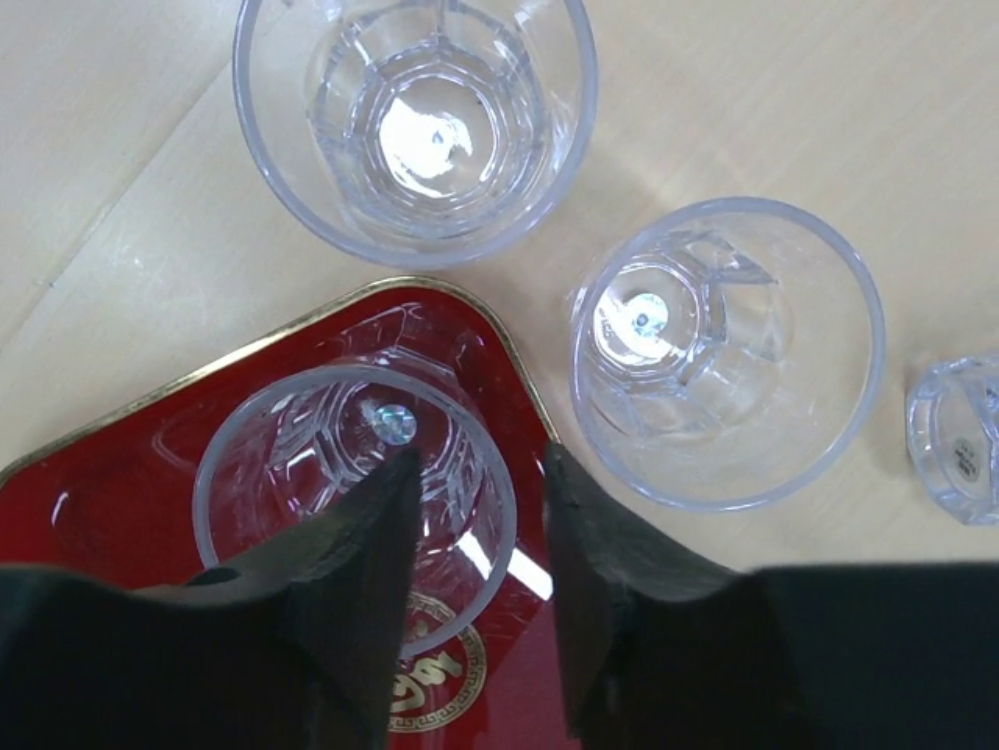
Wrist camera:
Figure out the distance from the fingertips to the gold emblem at pixel (439,683). (in cm) Round it. Format: JSON
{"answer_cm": 11}
left/right distance from the fingertips to the red tray at pixel (95,503)
(in cm) Round it. Format: JSON Positive means right.
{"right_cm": -12}
